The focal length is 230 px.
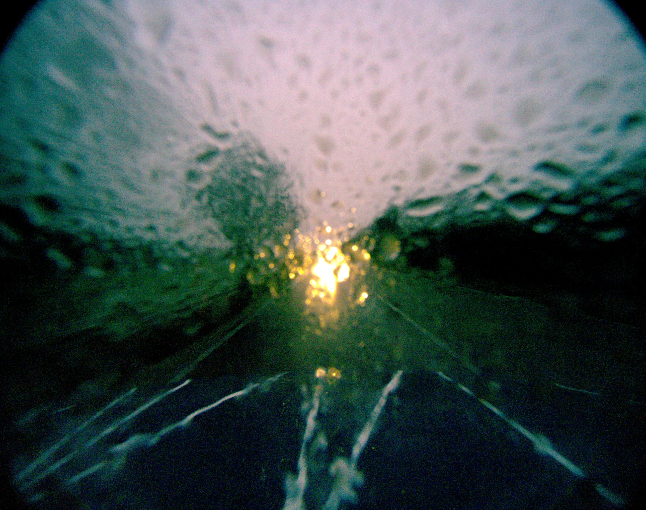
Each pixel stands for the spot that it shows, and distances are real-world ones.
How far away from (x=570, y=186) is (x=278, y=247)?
3389cm

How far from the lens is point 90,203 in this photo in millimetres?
5461

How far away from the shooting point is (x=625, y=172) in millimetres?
11223

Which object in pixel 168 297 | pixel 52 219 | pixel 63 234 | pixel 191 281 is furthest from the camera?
pixel 191 281

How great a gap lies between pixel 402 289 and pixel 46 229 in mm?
10902

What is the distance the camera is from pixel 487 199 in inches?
707

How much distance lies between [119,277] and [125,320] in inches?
1988

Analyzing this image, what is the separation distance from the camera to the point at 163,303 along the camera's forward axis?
19204mm

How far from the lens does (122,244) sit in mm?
6117

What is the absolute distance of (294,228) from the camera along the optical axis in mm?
36939

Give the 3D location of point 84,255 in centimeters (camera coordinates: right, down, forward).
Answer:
(-556, -4, 527)

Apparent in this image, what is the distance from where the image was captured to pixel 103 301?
66.2 ft

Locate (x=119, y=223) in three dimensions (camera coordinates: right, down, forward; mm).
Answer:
(-6752, -1131, 7466)

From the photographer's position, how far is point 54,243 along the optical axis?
5.07 metres

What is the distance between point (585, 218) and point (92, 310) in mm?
30257

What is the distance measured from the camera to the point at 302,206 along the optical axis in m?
35.8

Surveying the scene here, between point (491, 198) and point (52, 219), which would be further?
point (491, 198)

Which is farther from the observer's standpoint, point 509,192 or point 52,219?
point 509,192

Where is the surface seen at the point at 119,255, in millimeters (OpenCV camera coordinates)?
(-6131, -61, 6790)

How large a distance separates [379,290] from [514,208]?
16.4m

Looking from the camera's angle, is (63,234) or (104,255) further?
(104,255)

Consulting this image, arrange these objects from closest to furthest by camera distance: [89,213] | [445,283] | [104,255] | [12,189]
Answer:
[12,189] → [89,213] → [104,255] → [445,283]

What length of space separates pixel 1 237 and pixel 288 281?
1233 centimetres
